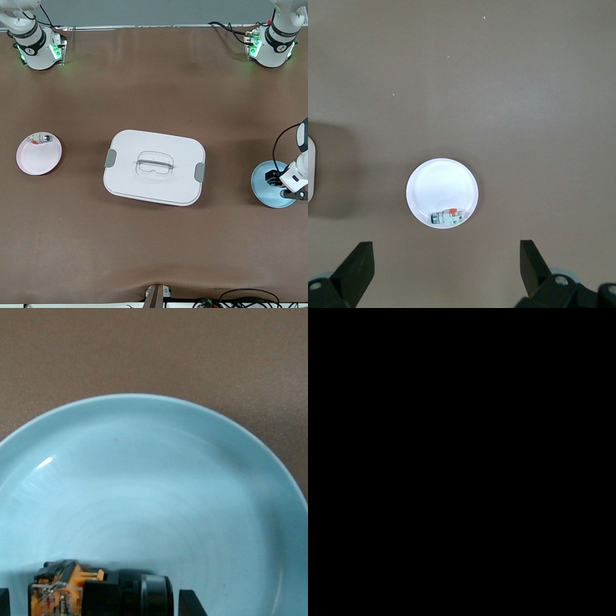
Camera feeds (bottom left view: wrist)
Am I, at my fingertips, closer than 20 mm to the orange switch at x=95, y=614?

no

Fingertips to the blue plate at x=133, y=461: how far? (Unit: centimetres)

about 8.3 cm

